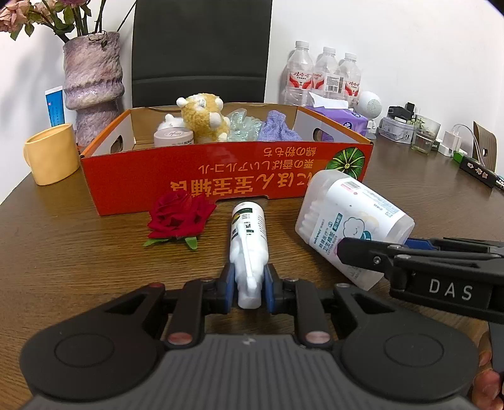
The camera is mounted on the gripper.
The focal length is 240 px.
### If every pixel's x is replaced by image width minus x, does the plush toy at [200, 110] then sit to the right or left of the yellow mug? Answer in JSON.
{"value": "left"}

### If a robot misplaced the small white spray bottle at [249, 255] onto the yellow mug's location, which direction in the image fixes it, left or right? Answer in JSON.
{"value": "right"}

### Treated as a south-up map, would the small white spray bottle at [249, 255] lie to the south of the plush toy? Answer in JSON.
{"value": "no"}

